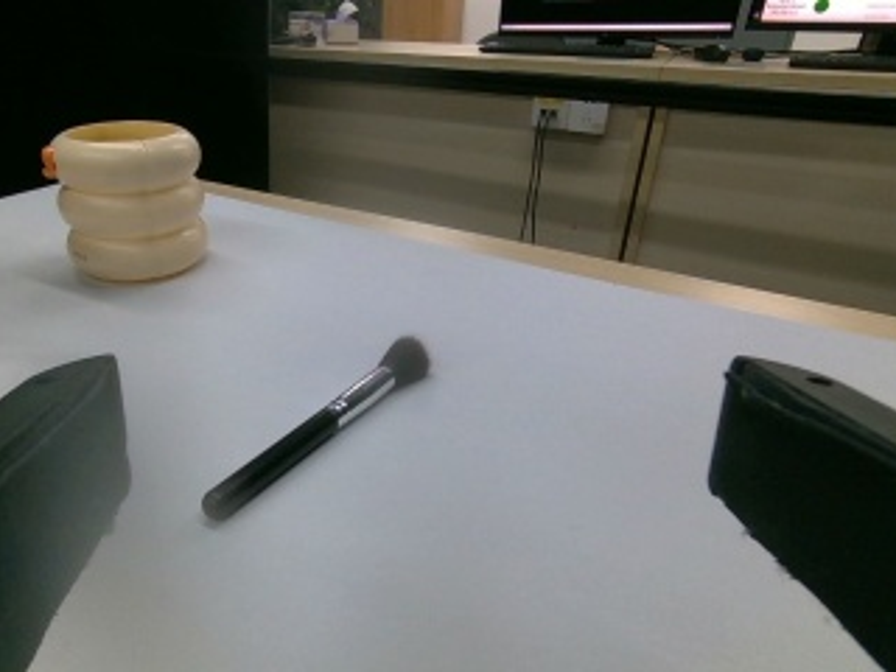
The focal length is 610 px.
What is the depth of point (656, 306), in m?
0.41
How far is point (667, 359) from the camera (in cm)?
35.1
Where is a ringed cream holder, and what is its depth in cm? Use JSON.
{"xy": [121, 163], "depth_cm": 39.2}
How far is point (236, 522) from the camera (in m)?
0.24
